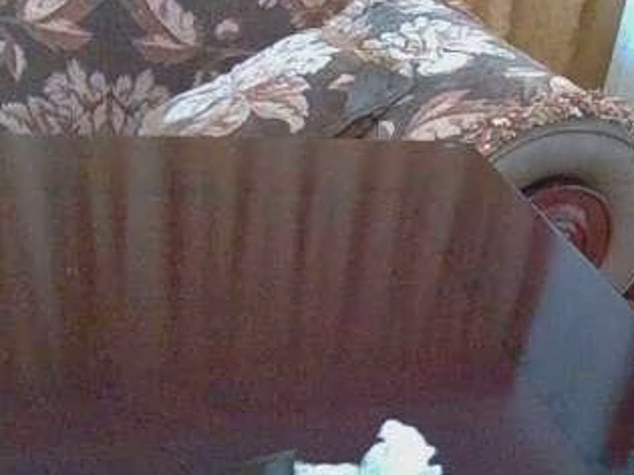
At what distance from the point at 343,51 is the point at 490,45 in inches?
8.13

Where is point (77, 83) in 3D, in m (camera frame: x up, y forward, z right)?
(0.231, 1.265, -0.356)

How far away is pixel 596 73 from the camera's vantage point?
243.0 centimetres

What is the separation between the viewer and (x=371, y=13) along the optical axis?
1.306m

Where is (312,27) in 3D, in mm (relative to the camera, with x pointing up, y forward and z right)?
(343, 1327, -2)

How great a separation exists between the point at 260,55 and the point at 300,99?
0.199m

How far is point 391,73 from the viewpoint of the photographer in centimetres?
104.9

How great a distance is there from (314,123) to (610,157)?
368mm

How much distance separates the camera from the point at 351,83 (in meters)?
1.031

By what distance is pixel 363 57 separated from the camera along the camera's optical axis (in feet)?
3.524

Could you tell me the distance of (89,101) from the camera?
1.270m

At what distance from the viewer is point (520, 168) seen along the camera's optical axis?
0.875m

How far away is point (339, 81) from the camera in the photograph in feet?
3.387

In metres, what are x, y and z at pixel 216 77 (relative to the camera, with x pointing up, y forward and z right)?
(0.252, 1.300, -0.154)

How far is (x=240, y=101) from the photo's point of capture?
1070mm

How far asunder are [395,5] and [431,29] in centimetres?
15.0
